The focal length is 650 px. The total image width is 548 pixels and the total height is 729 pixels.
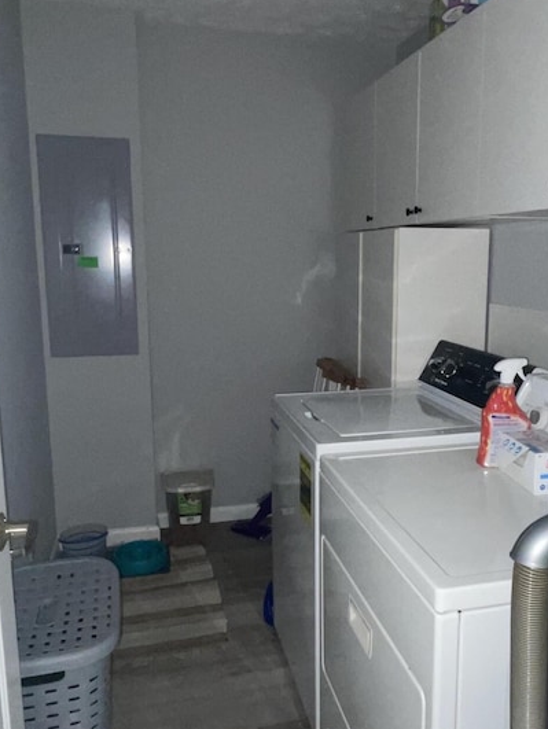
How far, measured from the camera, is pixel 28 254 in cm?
286

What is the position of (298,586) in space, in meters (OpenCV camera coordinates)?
(0.08, 0.69, 2.00)

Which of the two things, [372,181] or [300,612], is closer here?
[300,612]

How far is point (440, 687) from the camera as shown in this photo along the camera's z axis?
106 cm

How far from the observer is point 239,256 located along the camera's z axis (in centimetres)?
339

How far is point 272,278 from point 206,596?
62.8 inches

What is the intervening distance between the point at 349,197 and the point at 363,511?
6.44ft

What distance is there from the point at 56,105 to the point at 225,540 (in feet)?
7.29

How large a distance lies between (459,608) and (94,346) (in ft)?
8.10

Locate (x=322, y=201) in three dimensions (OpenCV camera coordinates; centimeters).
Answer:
(26, -86, 342)

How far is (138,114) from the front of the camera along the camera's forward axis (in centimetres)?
309

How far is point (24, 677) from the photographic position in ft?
5.10

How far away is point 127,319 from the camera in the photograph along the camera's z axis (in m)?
3.19

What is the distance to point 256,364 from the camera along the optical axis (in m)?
3.48

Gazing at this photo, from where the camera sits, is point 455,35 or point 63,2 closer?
point 455,35

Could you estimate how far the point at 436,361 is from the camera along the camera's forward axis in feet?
7.77

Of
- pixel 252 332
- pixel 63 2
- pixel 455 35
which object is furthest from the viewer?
pixel 252 332

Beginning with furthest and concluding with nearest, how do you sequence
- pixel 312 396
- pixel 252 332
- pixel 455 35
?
pixel 252 332
pixel 312 396
pixel 455 35

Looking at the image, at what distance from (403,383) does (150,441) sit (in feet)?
4.63

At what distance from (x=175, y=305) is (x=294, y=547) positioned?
169 centimetres

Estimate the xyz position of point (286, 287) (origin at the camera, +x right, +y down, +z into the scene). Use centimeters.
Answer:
(7, -41, 344)

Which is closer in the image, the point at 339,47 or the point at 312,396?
the point at 312,396

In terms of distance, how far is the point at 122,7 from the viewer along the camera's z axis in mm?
2947
